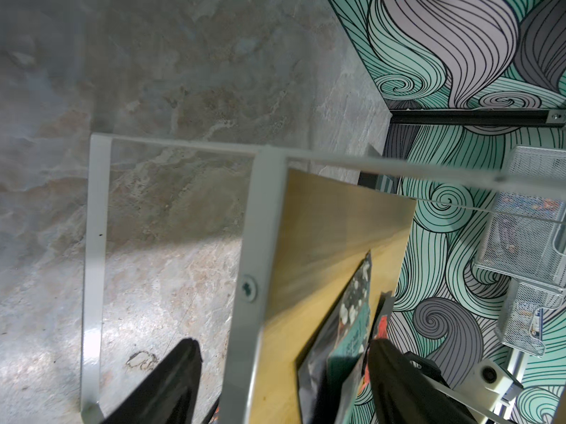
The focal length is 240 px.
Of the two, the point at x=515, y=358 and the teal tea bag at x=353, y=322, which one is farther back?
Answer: point at x=515, y=358
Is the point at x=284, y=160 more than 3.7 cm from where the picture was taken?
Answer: Yes.
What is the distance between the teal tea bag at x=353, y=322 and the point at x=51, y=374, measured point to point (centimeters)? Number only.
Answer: 21.3
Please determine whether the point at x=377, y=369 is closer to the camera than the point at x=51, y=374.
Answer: Yes.
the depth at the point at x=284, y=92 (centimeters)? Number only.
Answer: 30.5
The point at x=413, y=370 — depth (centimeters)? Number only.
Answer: 7.3
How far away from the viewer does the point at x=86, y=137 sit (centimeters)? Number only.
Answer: 15.8
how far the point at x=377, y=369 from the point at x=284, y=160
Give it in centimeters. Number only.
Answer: 7.9
